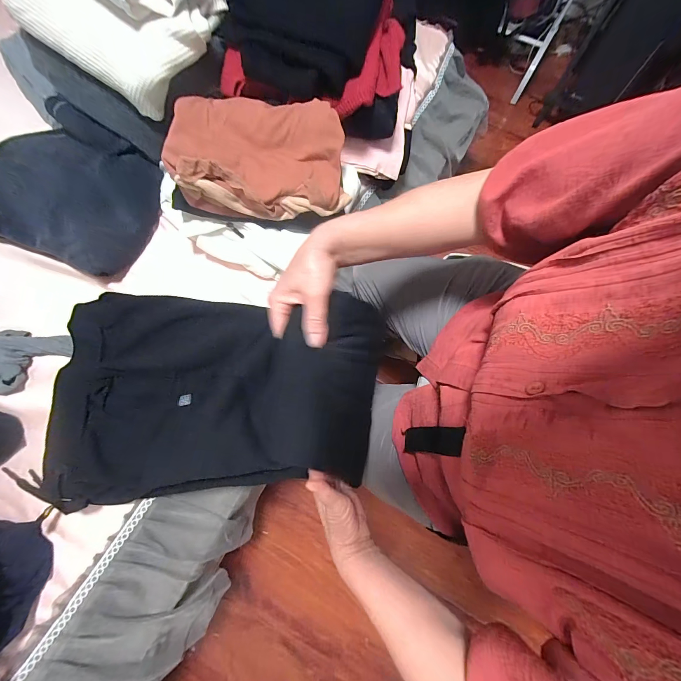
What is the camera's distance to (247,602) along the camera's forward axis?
841mm

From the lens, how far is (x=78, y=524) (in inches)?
19.59

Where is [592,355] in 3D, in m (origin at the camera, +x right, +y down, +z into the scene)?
(0.176, 0.011, 0.219)

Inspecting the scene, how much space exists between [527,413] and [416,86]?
82.2 centimetres

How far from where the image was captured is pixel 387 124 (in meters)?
0.594

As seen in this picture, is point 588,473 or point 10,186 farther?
point 10,186

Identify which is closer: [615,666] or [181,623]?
[615,666]

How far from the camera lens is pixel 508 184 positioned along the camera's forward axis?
303mm

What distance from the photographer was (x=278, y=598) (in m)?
0.848

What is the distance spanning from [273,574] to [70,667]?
1.557 ft

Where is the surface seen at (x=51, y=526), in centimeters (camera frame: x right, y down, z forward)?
(-45.6, 29.4, 49.5)

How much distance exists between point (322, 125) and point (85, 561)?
0.794 metres

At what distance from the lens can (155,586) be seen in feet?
1.774

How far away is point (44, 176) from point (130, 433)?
0.515m

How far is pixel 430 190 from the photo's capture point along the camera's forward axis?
0.347 m

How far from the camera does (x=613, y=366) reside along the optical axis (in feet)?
0.675

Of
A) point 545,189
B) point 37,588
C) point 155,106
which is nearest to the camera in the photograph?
point 545,189

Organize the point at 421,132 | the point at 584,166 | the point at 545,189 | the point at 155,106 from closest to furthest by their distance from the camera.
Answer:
the point at 584,166 → the point at 545,189 → the point at 155,106 → the point at 421,132

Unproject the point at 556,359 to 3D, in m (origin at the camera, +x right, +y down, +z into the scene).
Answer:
(0.164, 0.014, 0.238)

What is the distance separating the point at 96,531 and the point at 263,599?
55.8 centimetres

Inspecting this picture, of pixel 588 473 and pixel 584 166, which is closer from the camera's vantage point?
pixel 588 473

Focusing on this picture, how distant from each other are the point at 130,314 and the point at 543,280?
1.979 feet

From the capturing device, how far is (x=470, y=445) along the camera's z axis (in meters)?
0.268
